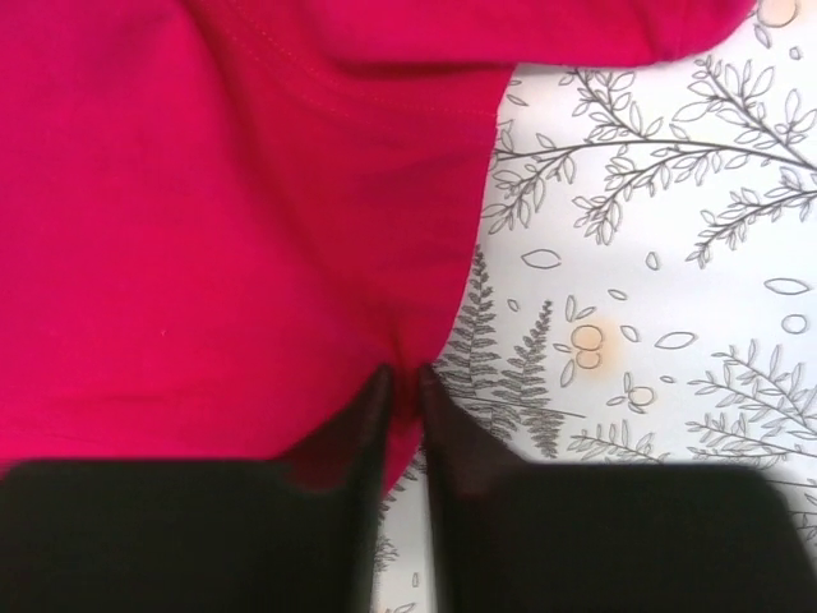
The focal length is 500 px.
The left/right displacement of the red cloth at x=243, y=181 relative to the tool tip is 0.044 m left.
Along the tool axis, the red cloth sits beyond the tool tip by 0.034 m.
